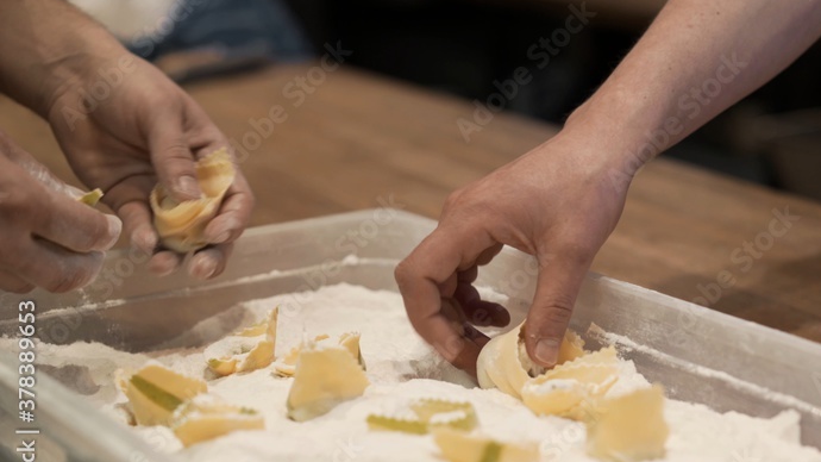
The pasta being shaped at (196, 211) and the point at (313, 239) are 9.1 cm apart.
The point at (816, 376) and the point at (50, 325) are 44.7 cm apart.
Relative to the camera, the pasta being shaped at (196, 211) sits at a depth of 113.0 cm.
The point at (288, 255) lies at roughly 119.5 cm from the camera.
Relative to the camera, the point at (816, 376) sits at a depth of 92.3 cm.
